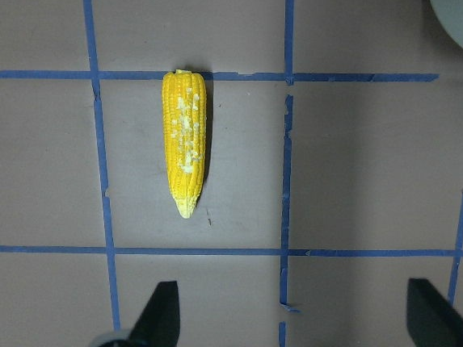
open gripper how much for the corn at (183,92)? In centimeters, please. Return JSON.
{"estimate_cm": 4.7}
